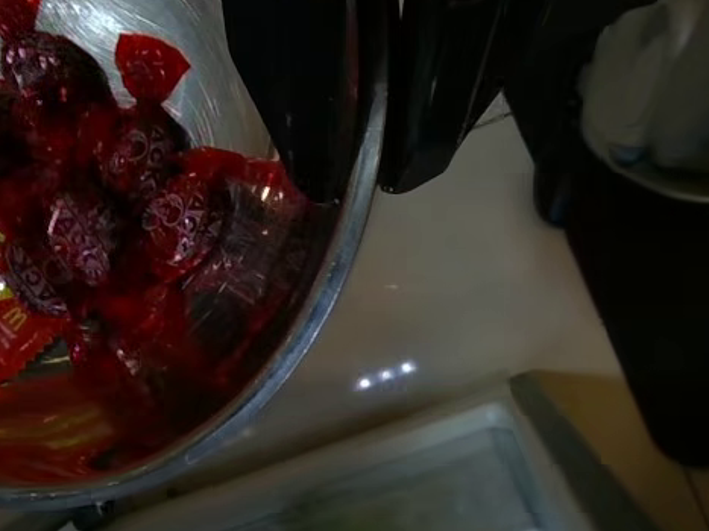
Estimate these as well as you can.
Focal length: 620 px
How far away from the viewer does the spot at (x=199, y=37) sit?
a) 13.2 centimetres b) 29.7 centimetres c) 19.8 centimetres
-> a
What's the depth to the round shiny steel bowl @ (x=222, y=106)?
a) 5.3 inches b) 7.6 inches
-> a
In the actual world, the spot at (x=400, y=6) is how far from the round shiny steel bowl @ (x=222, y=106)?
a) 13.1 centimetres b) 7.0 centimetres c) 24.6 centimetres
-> b
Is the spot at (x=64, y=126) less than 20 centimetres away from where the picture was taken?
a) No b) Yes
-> b
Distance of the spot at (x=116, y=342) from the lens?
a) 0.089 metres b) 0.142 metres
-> b
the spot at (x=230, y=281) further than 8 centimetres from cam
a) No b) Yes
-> b
